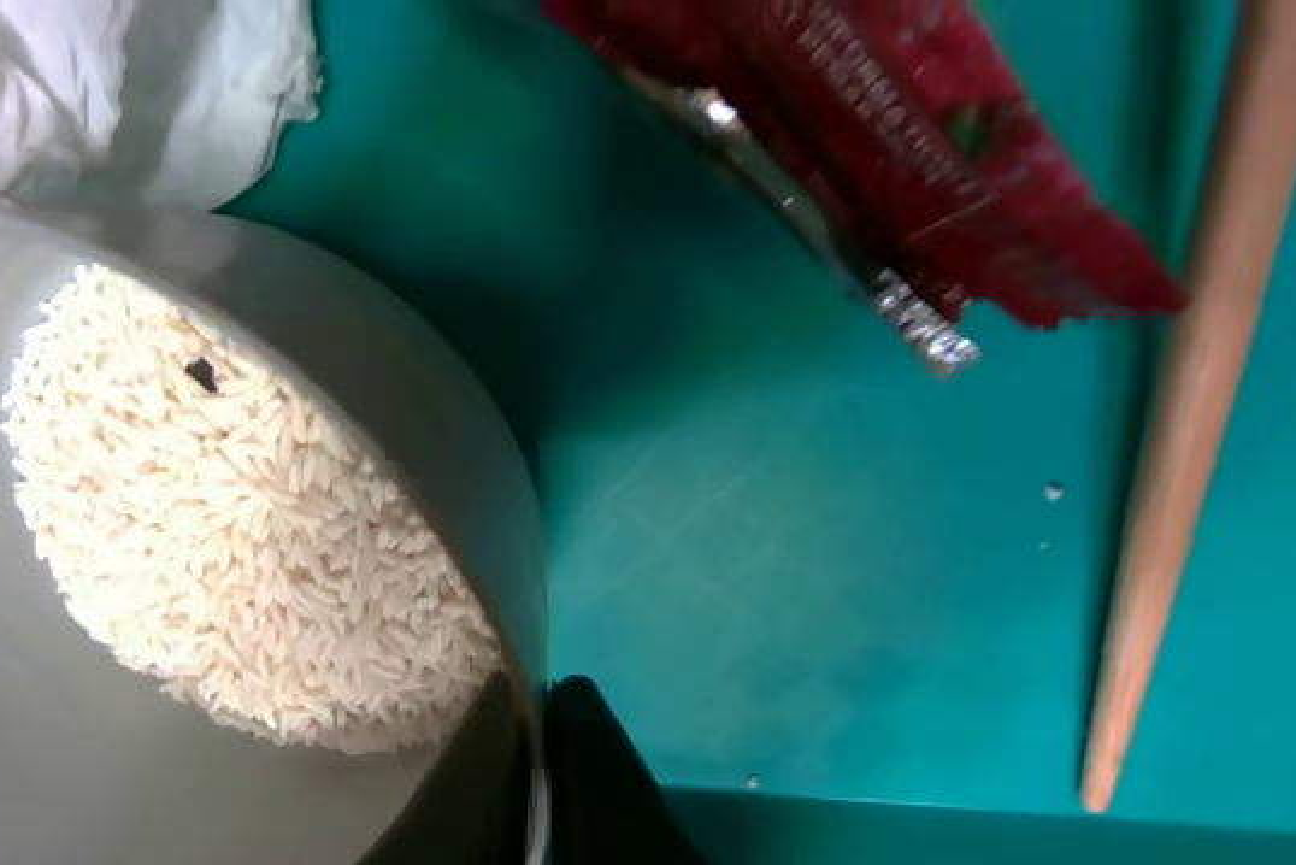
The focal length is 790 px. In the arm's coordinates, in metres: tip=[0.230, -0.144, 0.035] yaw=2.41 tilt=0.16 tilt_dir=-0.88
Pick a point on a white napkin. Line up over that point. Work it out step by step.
White napkin: at (39, 97)
Going straight down, the gripper lands at: (578, 527)
Gap right in the picture ≈ -0.059 m
Gap up in the picture ≈ 0.068 m
Picture right, in the arm's axes = (cos(yaw), sin(yaw)) = (cos(2.41), sin(2.41)) = (-0.744, 0.668)
Picture up, in the arm's axes = (-sin(yaw), cos(yaw)) = (-0.668, -0.744)
Move = gap right × picture right + gap up × picture up = -0.059 × (-0.744, 0.668) + 0.068 × (-0.668, -0.744) = (-0.002, -0.090) m
Goal = tip + move = (0.230, -0.144) + (-0.002, -0.090) = (0.228, -0.234) m
Distance to move = √((-0.002)² + (-0.090)²) = 0.090 m
Lined up before the move (within 0.02 m)? 0.090 ≥ 0.02, so no
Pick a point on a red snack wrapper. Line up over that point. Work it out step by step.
Red snack wrapper: at (868, 83)
Going straight down, the gripper lands at: (578, 527)
Gap right in the picture ≈ 0.029 m
Gap up in the picture ≈ 0.071 m
Picture right, in the arm's axes = (cos(yaw), sin(yaw)) = (cos(2.41), sin(2.41)) = (-0.744, 0.668)
Picture up, in the arm's axes = (-sin(yaw), cos(yaw)) = (-0.668, -0.744)
Move = gap right × picture right + gap up × picture up = 0.029 × (-0.744, 0.668) + 0.071 × (-0.668, -0.744) = (-0.069, -0.033) m
Goal = tip + move = (0.230, -0.144) + (-0.069, -0.033) = (0.161, -0.177) m
Distance to move = √((-0.069)² + (-0.033)²) = 0.076 m
Lined up before the move (within 0.02 m)? 0.076 ≥ 0.02, so no
